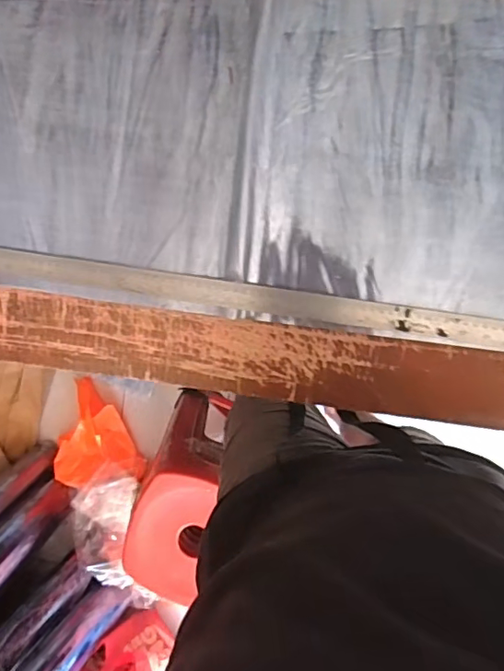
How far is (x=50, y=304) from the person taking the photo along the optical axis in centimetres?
62.3

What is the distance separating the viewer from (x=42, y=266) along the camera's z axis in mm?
585

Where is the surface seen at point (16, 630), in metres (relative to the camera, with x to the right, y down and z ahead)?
(-0.530, 0.662, 1.218)

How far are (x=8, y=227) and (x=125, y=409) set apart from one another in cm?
98.8

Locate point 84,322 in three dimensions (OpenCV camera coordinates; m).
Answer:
(-0.198, -0.016, 0.623)

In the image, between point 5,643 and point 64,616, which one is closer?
point 5,643

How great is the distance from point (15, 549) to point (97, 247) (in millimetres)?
1087

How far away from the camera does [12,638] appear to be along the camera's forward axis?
1203 mm

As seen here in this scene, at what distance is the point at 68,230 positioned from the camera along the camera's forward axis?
2.006 ft

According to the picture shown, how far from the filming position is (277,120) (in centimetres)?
54.9

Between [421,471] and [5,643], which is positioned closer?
[421,471]

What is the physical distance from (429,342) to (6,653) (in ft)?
3.807

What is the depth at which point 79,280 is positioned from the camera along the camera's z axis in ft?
1.932

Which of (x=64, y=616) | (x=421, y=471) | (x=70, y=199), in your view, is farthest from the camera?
(x=64, y=616)

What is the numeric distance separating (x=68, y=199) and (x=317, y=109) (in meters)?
0.299

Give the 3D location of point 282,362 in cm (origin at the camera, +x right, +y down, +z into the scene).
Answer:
(3.5, 3.0, 60.4)

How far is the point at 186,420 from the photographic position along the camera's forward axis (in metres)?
1.144

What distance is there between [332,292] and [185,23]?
1.095 feet

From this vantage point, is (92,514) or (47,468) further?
(47,468)

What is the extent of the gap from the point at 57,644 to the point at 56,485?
409 millimetres

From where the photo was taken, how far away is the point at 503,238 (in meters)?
0.554

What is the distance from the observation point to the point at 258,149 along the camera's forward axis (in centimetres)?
55.1

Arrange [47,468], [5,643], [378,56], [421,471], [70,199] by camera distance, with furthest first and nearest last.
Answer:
[47,468], [5,643], [70,199], [378,56], [421,471]
